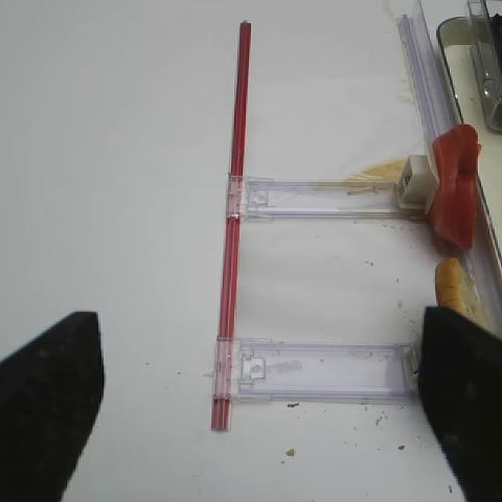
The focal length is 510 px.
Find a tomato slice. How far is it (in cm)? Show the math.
Position in the image: (456, 146)
Edges: (451, 242), (458, 125)
Span in pixels = sqrt((458 - 451)^2 + (242 - 125)^2) = 117 px
Physical span ≈ 8.6 cm
Depth = focal length * physical span / span in pixels = 510 * 8.6 / 117 = 37.5 cm
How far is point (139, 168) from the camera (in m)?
0.429
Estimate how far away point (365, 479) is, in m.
0.298
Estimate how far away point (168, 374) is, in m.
0.334
